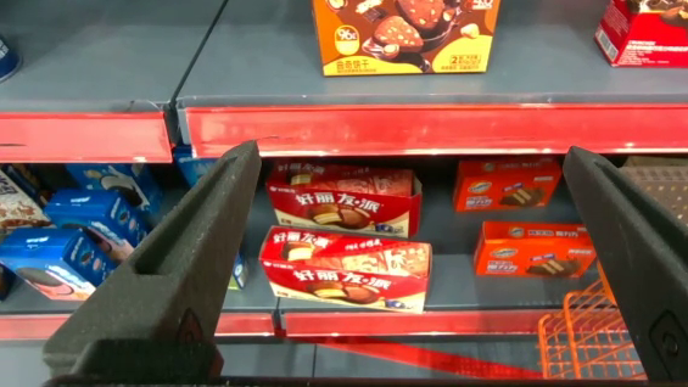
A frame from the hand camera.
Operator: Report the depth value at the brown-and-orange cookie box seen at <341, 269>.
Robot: About 50.7 cm.
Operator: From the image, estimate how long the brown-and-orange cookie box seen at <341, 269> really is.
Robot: About 21.9 cm.
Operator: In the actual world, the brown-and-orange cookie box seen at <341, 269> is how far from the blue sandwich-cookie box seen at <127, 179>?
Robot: About 35.8 cm.
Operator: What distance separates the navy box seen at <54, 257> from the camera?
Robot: About 50.0 cm.
